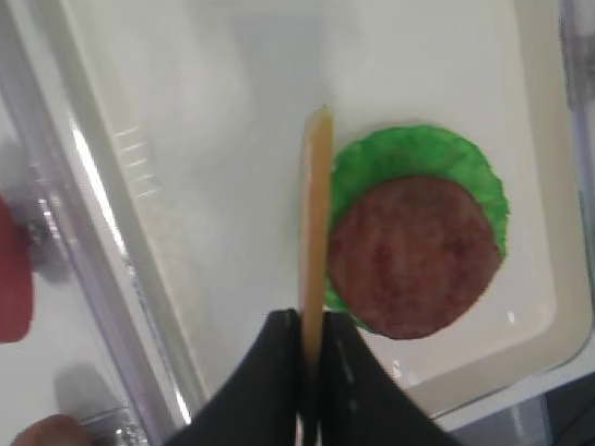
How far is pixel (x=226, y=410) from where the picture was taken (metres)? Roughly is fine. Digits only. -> 0.08
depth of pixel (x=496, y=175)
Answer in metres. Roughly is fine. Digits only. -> 0.32
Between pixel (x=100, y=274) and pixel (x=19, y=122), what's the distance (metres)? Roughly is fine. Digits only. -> 0.09
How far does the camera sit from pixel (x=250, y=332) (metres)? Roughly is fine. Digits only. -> 0.31
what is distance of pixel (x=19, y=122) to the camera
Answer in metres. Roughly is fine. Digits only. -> 0.26
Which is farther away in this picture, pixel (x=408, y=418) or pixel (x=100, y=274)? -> pixel (x=100, y=274)
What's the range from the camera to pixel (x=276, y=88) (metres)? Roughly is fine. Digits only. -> 0.28
